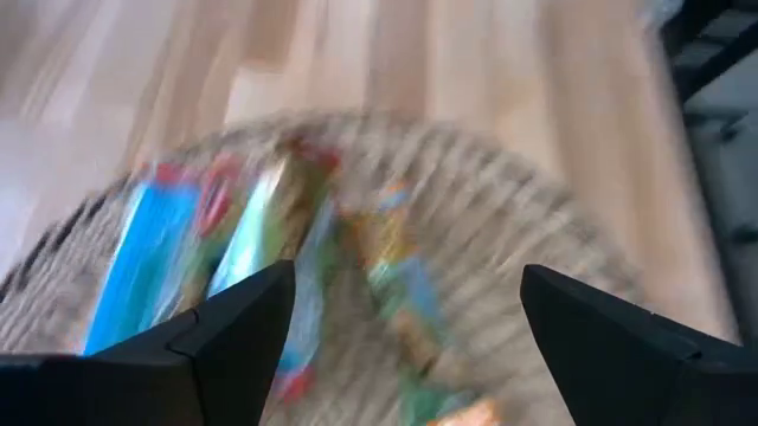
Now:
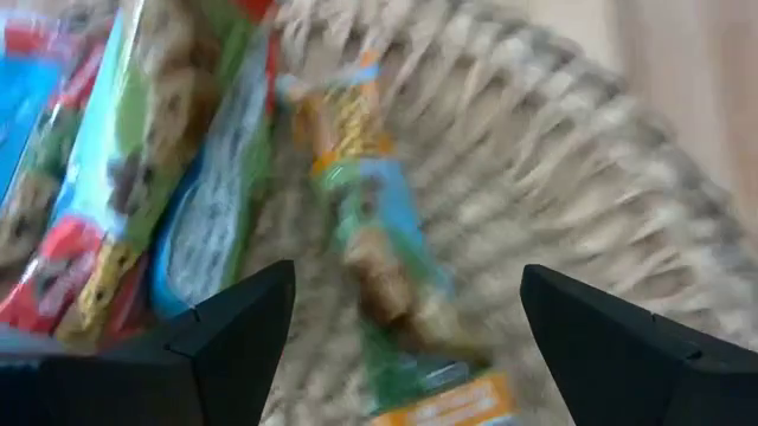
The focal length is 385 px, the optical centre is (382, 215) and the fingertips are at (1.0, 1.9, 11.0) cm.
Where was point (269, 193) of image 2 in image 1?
[333, 276]
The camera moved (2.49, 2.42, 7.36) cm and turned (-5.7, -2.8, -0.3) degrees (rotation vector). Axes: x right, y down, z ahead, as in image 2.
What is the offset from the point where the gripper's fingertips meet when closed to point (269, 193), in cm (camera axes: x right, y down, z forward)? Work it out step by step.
Same point in image 1: (333, 276)
Lens distortion: small
Without the rotation = (333, 276) rotated by (5.7, 2.8, 0.3) degrees = (352, 237)
Disparity in x = 352 - 269 = 83 px
Pixels from centre = 352 - 382 = -30 px
Depth = (focal length * move right - pixels from centre * move ahead) / disparity = (385 * 2.49 - (-30) * 7.36) / 83 = (958.65 - (-220.8)) / 83 = 1179.45 / 83 = 14.2 cm
Right of the camera = (x - centre x) * depth / focal length = (269 - 382) * 14.2 / 385 = -4.2 cm
Down from the camera = (y - centre y) * depth / focal length = (193 - 215) * 14.2 / 385 = -0.8 cm
Offset = (right, down, depth) - fingertips = (-4.2, -0.8, 14.2) - (1.0, 1.9, 11.0) = (-5.2, -2.7, 3.2) cm
Would closing now pinch that exact spot? no
